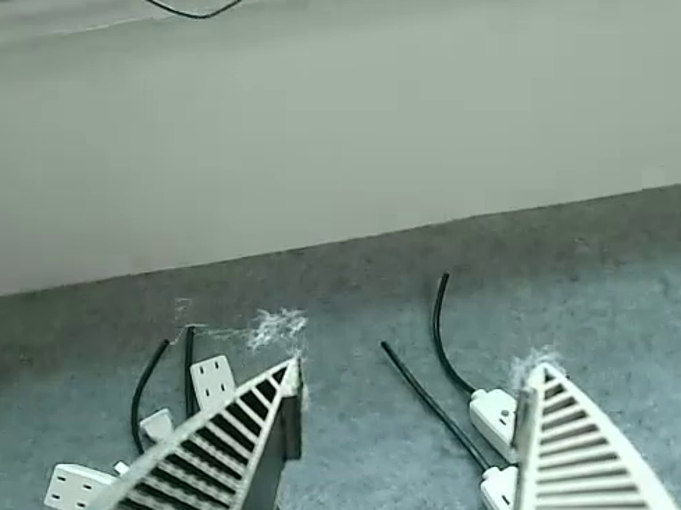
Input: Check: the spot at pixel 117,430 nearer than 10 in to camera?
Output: No.
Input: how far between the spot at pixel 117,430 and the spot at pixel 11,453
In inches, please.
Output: Approximately 3.0 in.
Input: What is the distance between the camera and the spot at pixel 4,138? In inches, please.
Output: It's roughly 19.0 in from the lens.
